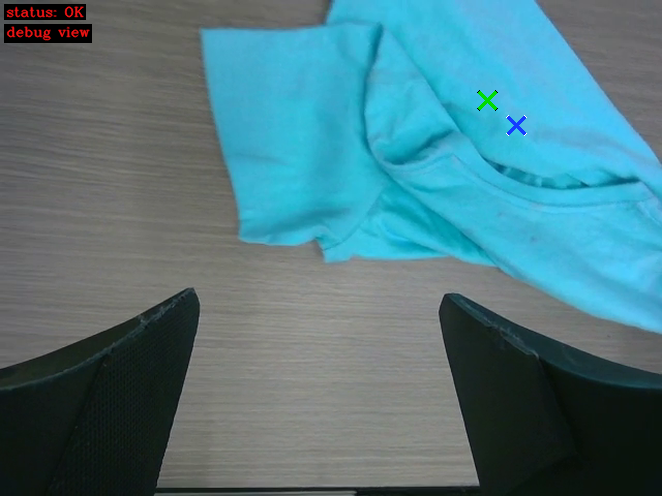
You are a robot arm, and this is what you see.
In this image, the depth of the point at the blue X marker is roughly thirty-four centimetres.
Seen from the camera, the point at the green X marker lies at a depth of thirty-three centimetres.
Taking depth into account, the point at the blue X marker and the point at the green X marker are three centimetres apart.
